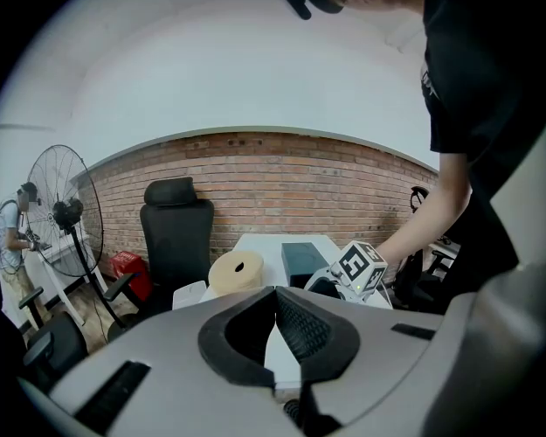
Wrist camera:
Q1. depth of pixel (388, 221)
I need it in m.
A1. 0.994 meters

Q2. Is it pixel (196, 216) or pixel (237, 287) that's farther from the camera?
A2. pixel (196, 216)

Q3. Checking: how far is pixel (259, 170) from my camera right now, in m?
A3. 0.850 meters

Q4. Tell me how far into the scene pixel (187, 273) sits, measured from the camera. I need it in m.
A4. 0.761 meters

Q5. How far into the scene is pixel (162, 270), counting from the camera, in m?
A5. 0.715 meters

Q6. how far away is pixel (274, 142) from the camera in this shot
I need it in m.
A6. 0.810 meters

